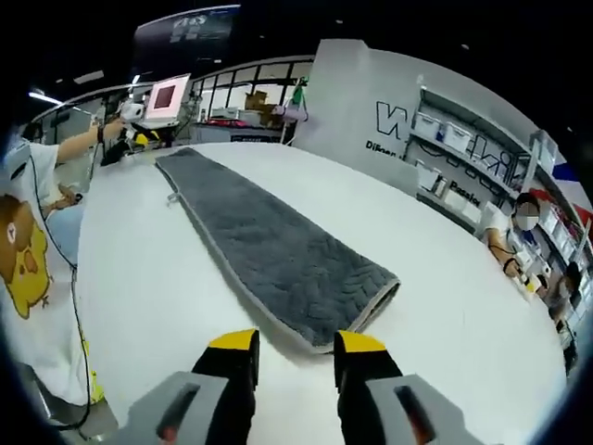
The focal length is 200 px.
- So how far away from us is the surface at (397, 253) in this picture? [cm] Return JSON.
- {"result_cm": 36.0}
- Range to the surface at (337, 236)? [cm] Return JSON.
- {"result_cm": 35.7}
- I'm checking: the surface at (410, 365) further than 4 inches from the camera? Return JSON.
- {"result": true}
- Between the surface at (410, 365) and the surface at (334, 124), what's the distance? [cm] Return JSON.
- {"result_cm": 293.0}
